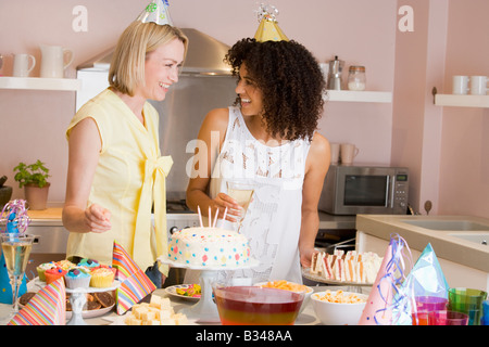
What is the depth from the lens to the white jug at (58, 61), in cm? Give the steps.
Edges: (40, 58), (73, 58)
Physical size across the view: about 17.3 cm
Apparent size = 73 - 40 = 33 px
Focal length: about 670 px
Depth = focal length * physical size / apparent size = 670 * 17.3 / 33 = 351.2 cm
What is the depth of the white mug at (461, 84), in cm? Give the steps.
Edges: (460, 75), (460, 94)
Physical size across the view: about 9.5 cm
Apparent size = 94 - 75 = 19 px
Depth = focal length * physical size / apparent size = 670 * 9.5 / 19 = 335.0 cm
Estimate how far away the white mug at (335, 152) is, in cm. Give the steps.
Edges: (335, 142), (335, 164)
Physical size across the view: about 13.0 cm
Apparent size = 164 - 142 = 22 px
Depth = focal length * physical size / apparent size = 670 * 13.0 / 22 = 395.9 cm
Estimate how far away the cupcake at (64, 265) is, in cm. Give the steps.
Edges: (55, 263), (76, 266)
Physical size across the view: about 5.0 cm
Apparent size = sqrt((76 - 55)^2 + (266 - 263)^2) = 21 px
Depth = focal length * physical size / apparent size = 670 * 5.0 / 21 = 159.5 cm
